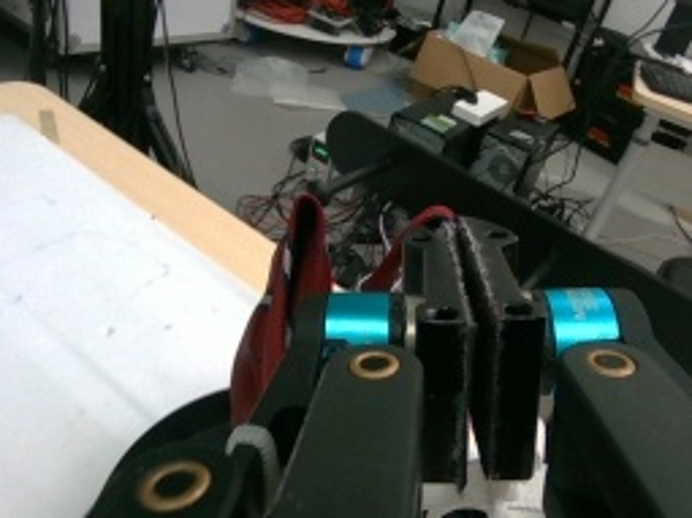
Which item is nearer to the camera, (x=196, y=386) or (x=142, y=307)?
(x=196, y=386)

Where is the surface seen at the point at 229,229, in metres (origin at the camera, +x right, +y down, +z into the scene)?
(-0.096, -0.025, 0.499)

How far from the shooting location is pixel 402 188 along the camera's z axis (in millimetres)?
200

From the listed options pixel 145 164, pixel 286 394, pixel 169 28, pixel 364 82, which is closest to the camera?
pixel 286 394

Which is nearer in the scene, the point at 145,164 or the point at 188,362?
the point at 188,362

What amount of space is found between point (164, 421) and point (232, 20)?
2536 mm

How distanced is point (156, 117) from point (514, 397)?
4.739 feet

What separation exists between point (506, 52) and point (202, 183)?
5.204 feet

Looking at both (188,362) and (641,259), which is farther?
(641,259)

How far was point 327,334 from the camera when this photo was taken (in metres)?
0.084

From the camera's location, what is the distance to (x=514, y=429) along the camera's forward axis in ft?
0.277

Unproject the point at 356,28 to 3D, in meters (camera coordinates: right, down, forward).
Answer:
(0.058, -1.147, 2.913)

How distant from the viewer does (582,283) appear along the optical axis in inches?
6.91

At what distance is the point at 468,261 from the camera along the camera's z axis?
10.1 centimetres

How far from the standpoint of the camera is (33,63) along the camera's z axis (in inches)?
43.14

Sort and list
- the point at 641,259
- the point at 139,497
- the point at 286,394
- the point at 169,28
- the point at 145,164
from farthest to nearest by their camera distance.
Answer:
the point at 169,28, the point at 641,259, the point at 145,164, the point at 286,394, the point at 139,497

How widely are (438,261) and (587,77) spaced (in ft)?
9.239

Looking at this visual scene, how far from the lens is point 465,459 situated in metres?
0.088

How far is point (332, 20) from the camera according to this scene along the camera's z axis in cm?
279.1

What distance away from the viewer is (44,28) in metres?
1.074

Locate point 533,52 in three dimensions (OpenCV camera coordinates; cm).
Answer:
(85.0, -93.5, 259.4)

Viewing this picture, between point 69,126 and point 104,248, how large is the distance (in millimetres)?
218

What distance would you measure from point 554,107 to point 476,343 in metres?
2.699
